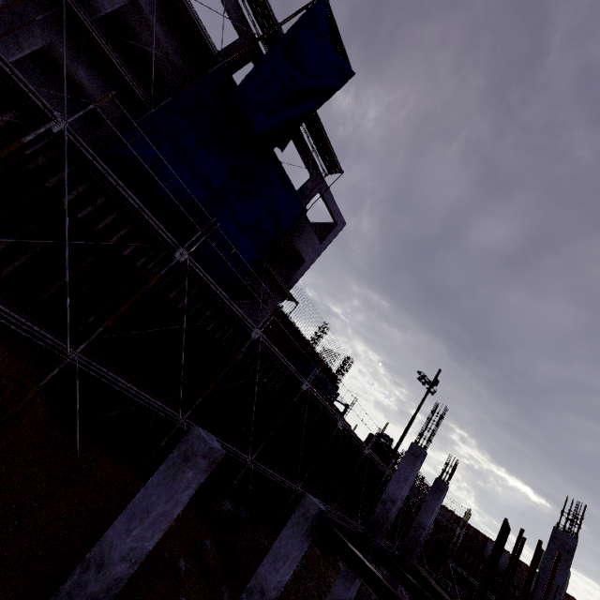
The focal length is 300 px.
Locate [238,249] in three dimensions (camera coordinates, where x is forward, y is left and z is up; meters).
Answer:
(15.52, 3.18, 2.59)

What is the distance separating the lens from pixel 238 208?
15.1 metres

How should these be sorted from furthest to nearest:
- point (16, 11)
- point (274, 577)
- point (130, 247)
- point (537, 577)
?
point (16, 11), point (130, 247), point (274, 577), point (537, 577)

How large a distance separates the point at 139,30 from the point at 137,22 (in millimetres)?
381

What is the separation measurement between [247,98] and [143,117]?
15.4ft

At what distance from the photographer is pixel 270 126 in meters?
14.9

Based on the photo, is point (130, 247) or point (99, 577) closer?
point (99, 577)

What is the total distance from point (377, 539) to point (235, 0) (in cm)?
2506

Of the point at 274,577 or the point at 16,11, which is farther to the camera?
the point at 16,11

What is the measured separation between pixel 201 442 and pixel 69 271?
260 inches

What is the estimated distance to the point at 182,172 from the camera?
42.9 ft

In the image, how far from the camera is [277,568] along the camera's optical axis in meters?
8.24

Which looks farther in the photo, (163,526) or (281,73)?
(281,73)

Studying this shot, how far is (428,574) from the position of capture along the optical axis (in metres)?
17.5

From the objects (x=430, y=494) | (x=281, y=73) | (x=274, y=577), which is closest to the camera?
(x=274, y=577)

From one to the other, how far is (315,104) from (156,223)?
1228 cm

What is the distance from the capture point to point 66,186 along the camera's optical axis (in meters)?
7.02

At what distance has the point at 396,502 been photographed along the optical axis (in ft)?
40.0

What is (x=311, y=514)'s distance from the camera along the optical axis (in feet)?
28.7

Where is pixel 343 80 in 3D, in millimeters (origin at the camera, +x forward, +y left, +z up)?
(17484, -2541, 12813)

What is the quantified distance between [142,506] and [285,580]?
552 cm

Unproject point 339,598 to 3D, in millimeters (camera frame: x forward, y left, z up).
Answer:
(11039, -1466, -10987)

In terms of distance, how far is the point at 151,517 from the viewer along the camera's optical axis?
543 cm
